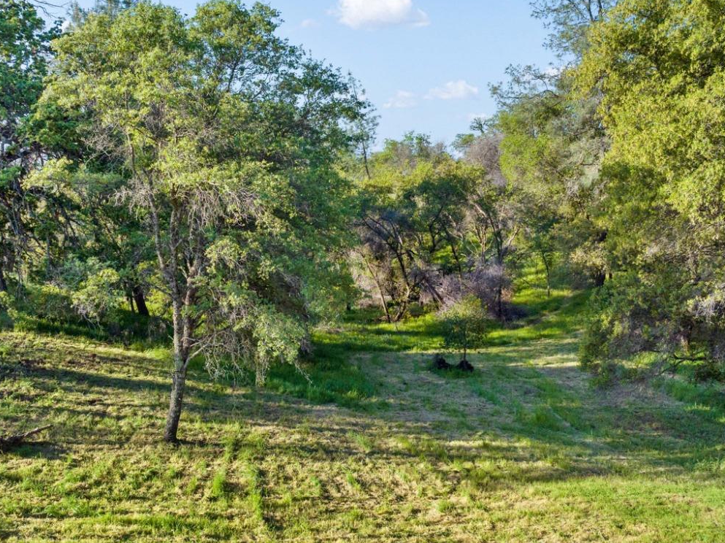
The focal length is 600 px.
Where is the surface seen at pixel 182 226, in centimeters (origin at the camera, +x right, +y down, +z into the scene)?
(-441, -109, 1444)

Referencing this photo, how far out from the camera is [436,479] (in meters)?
13.7

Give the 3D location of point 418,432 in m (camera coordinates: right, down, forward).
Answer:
(1.60, 4.63, 17.08)

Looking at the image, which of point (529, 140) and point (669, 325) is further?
point (529, 140)

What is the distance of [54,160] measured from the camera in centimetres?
1260

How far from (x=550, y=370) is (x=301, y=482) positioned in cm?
1647

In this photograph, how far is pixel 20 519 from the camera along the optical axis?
9862 millimetres

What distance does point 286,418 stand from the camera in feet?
56.2

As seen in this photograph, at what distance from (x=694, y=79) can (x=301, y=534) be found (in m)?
14.5

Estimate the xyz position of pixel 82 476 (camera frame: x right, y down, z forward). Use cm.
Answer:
(-569, 418, 1168)

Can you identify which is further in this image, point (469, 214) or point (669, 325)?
point (469, 214)

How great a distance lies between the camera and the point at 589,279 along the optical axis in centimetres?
3715

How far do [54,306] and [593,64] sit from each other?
1796 cm

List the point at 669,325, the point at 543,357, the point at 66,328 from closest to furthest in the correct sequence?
the point at 669,325, the point at 66,328, the point at 543,357

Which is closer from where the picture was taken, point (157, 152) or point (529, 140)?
point (157, 152)

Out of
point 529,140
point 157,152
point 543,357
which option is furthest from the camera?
point 529,140

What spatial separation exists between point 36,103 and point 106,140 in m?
2.02

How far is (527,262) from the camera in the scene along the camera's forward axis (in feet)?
158

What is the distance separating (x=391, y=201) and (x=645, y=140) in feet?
74.8

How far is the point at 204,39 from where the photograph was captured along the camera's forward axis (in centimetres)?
1663

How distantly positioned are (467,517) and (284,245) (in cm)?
782

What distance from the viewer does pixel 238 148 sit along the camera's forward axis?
47.1 feet

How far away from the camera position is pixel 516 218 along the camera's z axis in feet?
125
